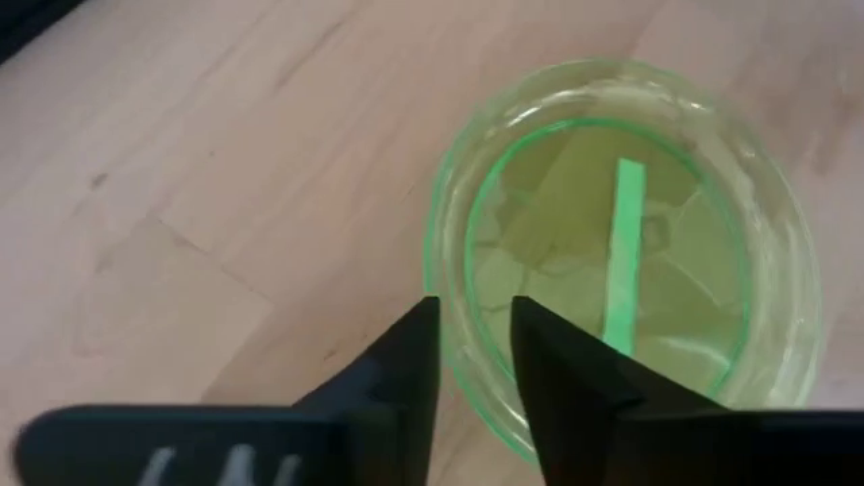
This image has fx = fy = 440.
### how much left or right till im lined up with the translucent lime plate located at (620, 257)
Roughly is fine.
Just about 6 cm to the right.

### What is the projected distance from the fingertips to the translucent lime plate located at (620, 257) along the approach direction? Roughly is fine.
6 cm forward.

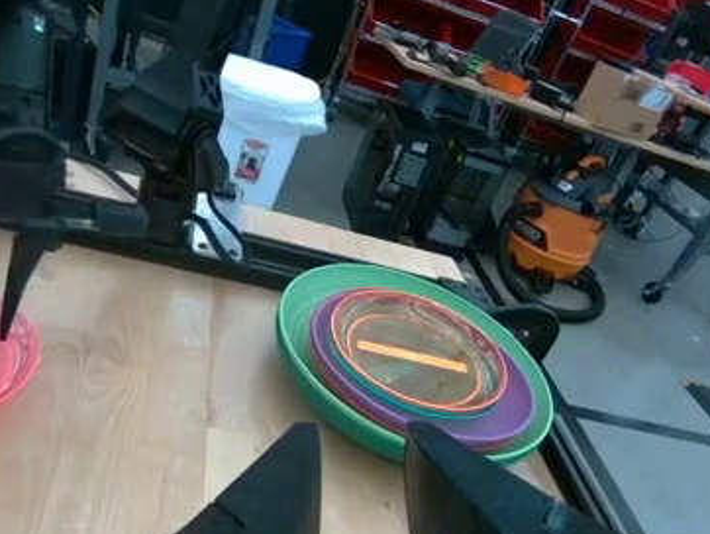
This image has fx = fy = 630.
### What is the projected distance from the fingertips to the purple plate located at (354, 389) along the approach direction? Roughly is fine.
33 cm forward.

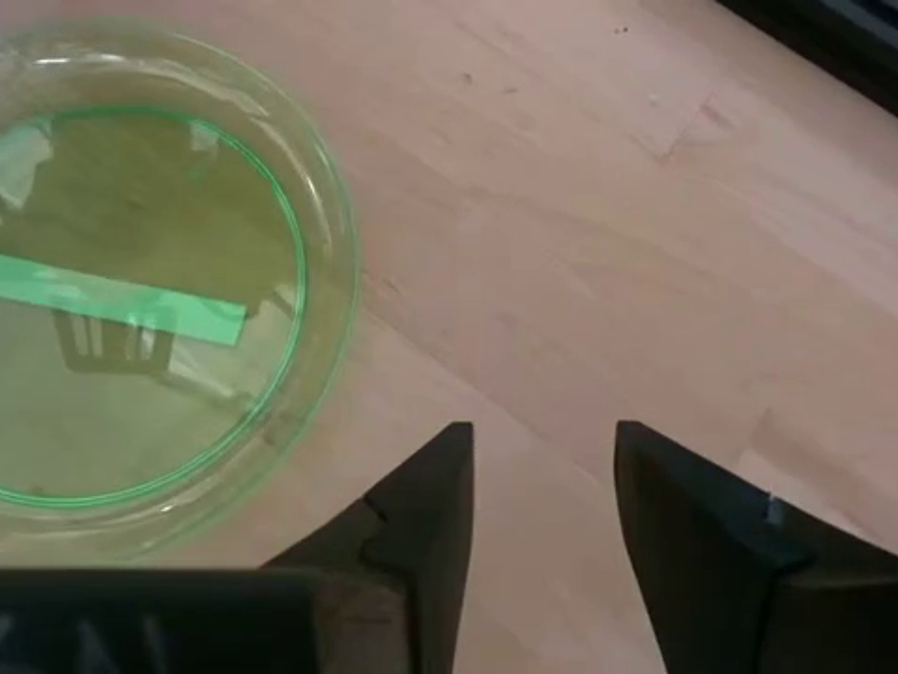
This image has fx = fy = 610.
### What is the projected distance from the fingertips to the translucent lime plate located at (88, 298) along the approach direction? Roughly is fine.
7 cm forward.

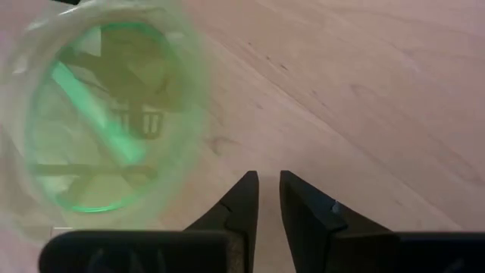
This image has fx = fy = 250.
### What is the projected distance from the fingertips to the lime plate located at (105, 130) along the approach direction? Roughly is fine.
5 cm forward.

